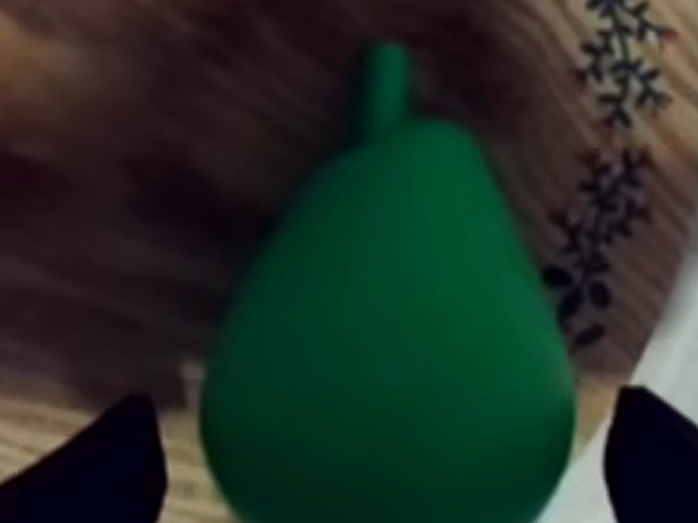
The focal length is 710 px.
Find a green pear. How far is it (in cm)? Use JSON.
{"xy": [386, 403], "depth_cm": 9.6}
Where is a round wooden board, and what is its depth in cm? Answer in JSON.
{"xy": [67, 73], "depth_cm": 11.1}
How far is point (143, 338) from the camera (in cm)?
13.8
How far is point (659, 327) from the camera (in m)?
0.17
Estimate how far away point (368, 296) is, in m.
0.10
